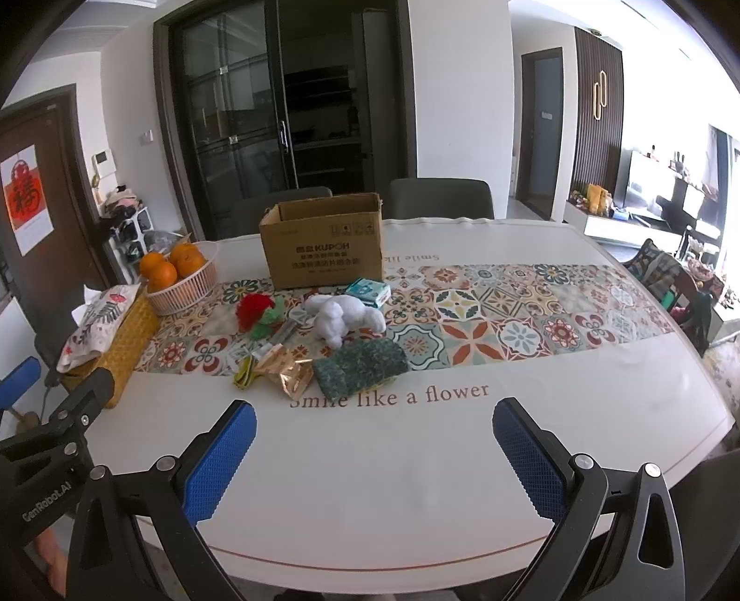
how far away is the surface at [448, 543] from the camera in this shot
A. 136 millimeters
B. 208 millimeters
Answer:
B
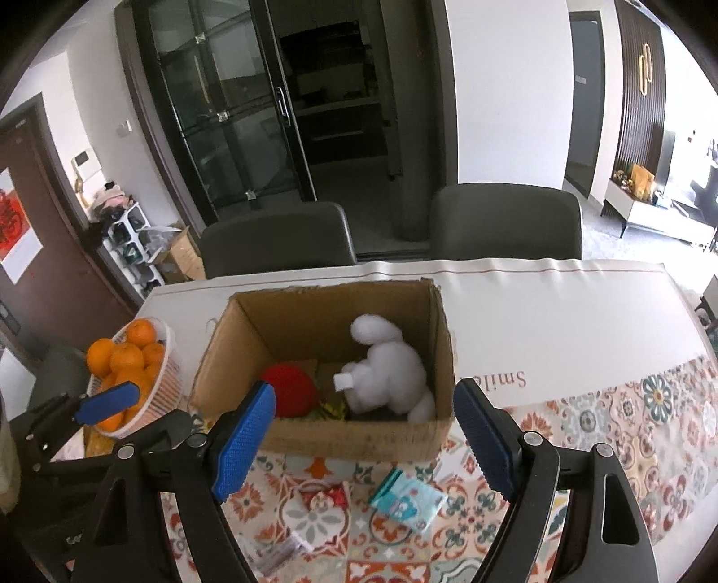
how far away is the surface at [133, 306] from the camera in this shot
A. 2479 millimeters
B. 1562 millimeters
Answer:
B
